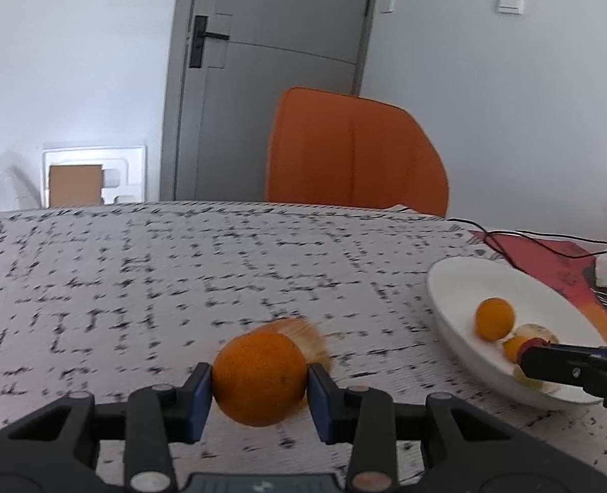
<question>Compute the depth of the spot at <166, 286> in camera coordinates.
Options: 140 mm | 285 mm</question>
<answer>285 mm</answer>
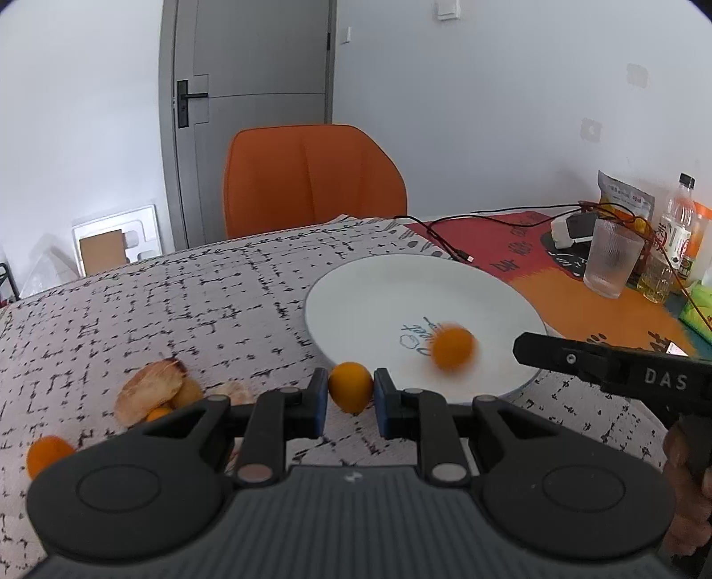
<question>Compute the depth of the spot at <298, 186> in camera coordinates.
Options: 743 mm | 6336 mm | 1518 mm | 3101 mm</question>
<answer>743 mm</answer>
